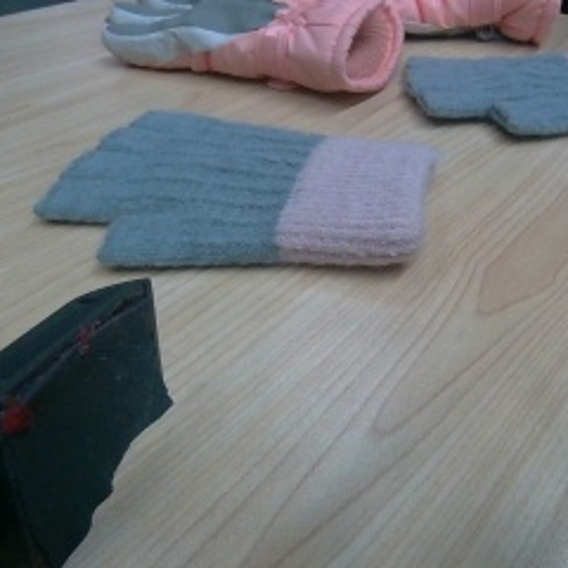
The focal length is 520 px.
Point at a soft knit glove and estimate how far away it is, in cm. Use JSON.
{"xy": [318, 43], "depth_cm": 27.6}
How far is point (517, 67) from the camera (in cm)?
31.7
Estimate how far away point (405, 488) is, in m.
0.128
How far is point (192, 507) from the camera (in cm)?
12.3
